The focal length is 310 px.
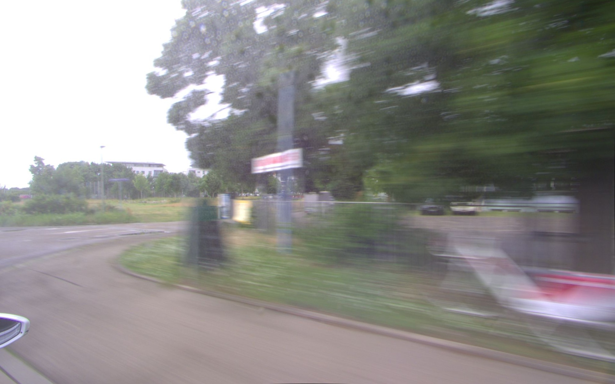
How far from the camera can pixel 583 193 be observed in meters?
3.76

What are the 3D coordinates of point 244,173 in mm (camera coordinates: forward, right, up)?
(11932, -2415, 894)

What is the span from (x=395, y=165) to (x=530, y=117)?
110 inches

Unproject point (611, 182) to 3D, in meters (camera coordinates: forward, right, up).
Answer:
(3.59, 3.46, 0.16)

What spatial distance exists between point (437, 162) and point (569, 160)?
1.39 meters

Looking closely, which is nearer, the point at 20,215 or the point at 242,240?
the point at 242,240

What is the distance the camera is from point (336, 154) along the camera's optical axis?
965 centimetres

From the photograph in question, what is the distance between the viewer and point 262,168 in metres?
9.83

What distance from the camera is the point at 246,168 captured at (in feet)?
37.3

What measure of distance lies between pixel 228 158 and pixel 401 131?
7307 millimetres

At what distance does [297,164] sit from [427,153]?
14.5ft

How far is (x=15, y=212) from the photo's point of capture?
2226 centimetres

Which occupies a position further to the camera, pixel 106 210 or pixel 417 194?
pixel 106 210

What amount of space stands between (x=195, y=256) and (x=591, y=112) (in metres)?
5.06

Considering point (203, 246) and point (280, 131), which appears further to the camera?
point (280, 131)

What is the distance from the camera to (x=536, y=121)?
3031 millimetres

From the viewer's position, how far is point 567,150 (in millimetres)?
2885

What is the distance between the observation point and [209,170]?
1287 cm

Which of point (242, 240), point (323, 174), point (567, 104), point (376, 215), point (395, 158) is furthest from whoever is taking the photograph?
point (323, 174)

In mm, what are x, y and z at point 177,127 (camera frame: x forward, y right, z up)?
(11478, -4747, 2465)

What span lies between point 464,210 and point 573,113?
5.44ft

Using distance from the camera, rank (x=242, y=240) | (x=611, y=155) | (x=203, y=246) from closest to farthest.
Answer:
(x=611, y=155)
(x=203, y=246)
(x=242, y=240)

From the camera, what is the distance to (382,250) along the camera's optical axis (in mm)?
6147
